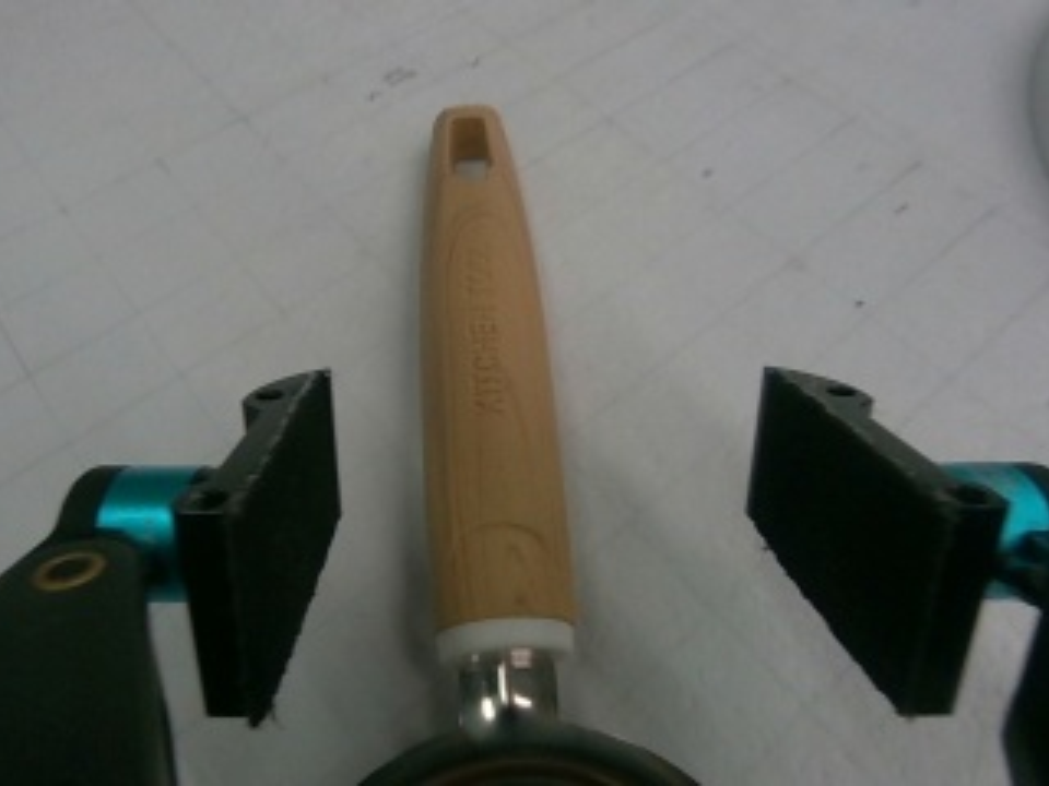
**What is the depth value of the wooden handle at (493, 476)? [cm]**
11.2

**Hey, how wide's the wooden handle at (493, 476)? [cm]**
2.1

